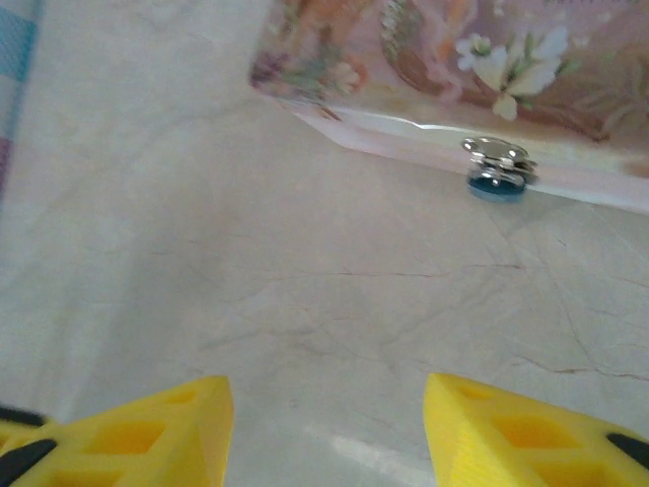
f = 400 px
**What's the camera's distance to the surface at 291,435 (cm)?**
26.1 centimeters

**Roughly how far is the surface at 113,469 from the surface at 624,197 in the actual scene (cm)?**
19.2 centimeters

**How distant is the surface at 291,435 from the surface at 514,272 (cm)?**
17.2 centimeters

